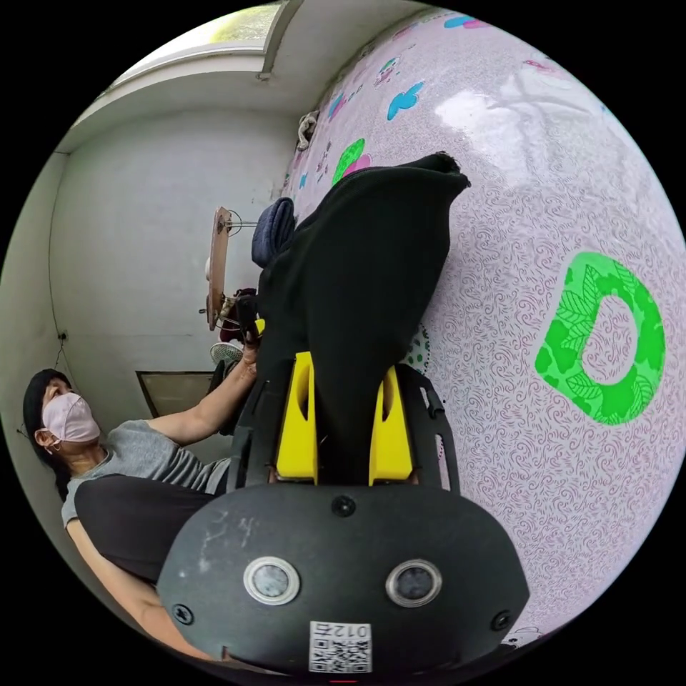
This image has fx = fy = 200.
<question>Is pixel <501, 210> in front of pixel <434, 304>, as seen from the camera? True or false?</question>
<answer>true</answer>
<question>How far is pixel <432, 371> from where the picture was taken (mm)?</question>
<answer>449 millimeters</answer>
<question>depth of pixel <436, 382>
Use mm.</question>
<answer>438 millimeters</answer>
